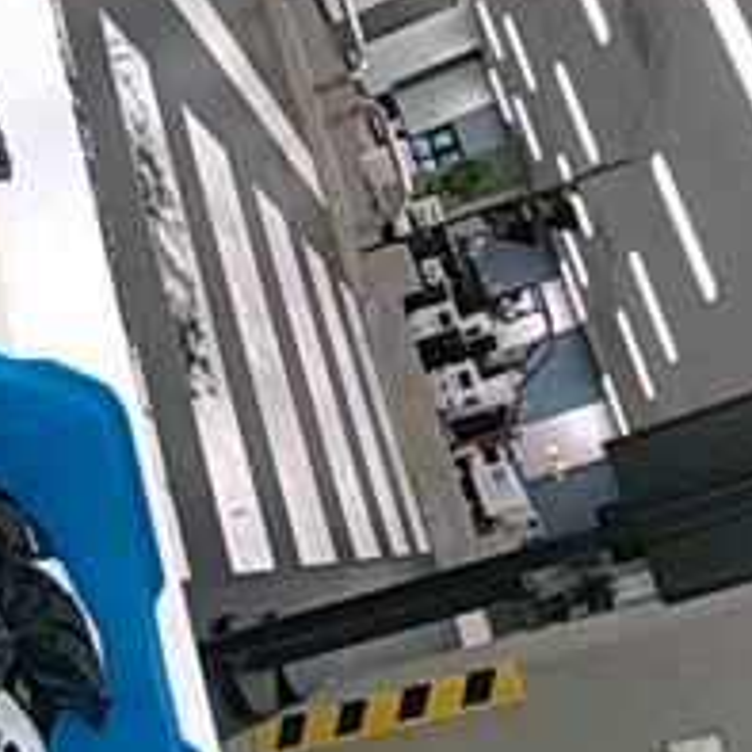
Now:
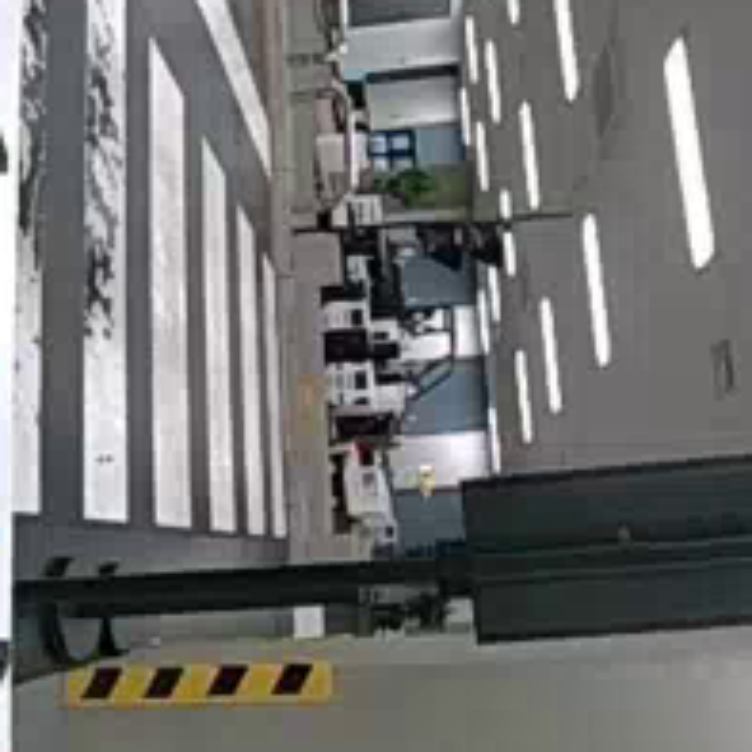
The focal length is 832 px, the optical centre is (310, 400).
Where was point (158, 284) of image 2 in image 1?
[247, 333]
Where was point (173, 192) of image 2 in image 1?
[239, 243]
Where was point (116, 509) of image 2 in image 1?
[261, 559]
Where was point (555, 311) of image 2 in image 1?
[645, 259]
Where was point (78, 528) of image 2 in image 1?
[231, 585]
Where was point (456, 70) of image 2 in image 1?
[479, 53]
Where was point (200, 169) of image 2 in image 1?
[258, 215]
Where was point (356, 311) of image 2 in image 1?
[443, 312]
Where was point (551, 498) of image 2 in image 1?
[705, 436]
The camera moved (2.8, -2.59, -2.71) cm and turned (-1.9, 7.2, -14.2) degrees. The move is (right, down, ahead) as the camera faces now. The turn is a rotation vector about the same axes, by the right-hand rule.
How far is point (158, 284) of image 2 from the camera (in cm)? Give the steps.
Match in image 1: (247, 333)
Lens distortion: small
Without the rotation = (247, 333) rotated by (1.9, -7.2, 14.2) degrees = (163, 277)
Shift in y = 277 − 284 = -7 px, too small to triangulate
Depth ≈ 366.8 cm
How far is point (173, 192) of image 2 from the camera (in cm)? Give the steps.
Match in image 1: (239, 243)
Lens distortion: small
Without the rotation = (239, 243) rotated by (1.9, -7.2, 14.2) degrees = (178, 186)
Shift in y = 186 − 192 = -6 px, too small to triangulate
Depth ≈ 399.1 cm
